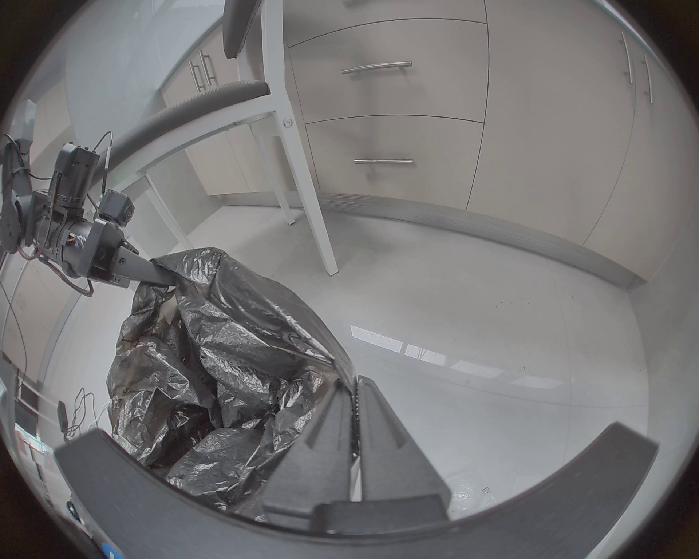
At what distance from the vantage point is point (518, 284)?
0.398m

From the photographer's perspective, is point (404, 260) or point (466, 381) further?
point (404, 260)

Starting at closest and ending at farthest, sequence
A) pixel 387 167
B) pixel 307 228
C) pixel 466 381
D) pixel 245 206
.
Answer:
pixel 466 381, pixel 387 167, pixel 307 228, pixel 245 206

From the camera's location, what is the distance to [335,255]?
0.550 metres

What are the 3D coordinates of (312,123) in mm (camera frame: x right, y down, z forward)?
(-102, -431, 426)

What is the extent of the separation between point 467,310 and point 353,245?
1.178ft

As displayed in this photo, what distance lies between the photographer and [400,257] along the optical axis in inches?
20.21

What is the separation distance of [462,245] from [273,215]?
0.752m

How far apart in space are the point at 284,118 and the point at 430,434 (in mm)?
554

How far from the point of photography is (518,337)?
0.316 meters

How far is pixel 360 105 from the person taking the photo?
0.350 metres

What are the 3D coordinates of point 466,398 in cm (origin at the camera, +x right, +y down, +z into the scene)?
(20.9, 21.2, 26.9)

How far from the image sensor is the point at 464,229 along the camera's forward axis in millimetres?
539

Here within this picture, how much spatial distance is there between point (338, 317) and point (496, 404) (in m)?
0.365

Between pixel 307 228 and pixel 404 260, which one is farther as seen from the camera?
pixel 307 228

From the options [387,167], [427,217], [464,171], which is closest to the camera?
[464,171]

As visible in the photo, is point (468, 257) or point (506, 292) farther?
point (468, 257)

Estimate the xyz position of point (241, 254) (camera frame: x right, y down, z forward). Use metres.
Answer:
(-0.391, -0.091, 0.625)

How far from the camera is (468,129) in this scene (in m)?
0.297

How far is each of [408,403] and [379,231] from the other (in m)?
0.490

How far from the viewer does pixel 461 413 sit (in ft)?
0.833

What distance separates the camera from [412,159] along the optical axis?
408 millimetres

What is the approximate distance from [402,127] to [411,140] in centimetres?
3.7
